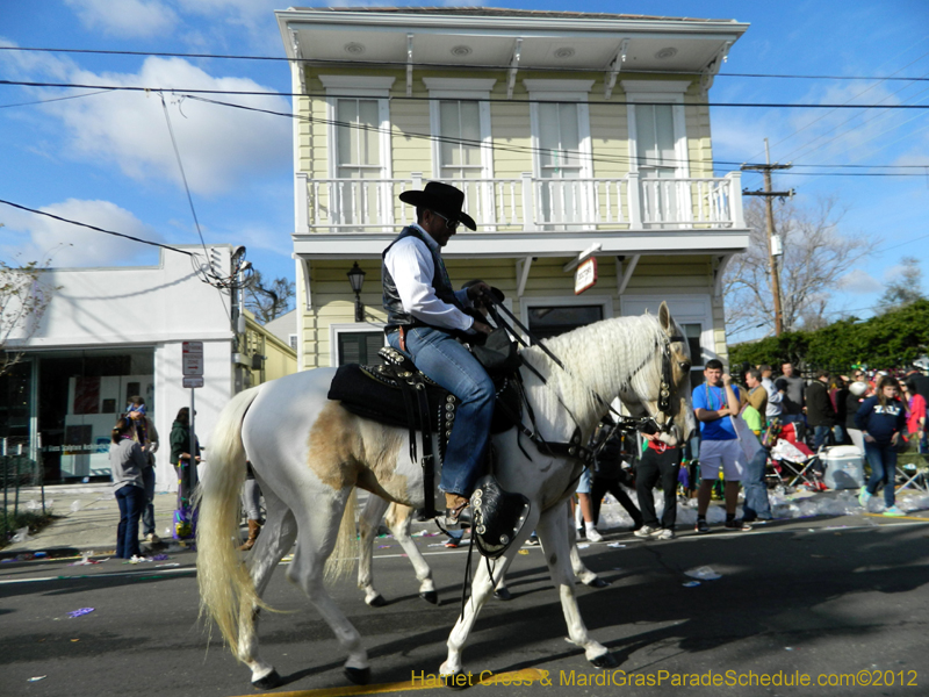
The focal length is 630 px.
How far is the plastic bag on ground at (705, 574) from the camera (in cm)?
568.0
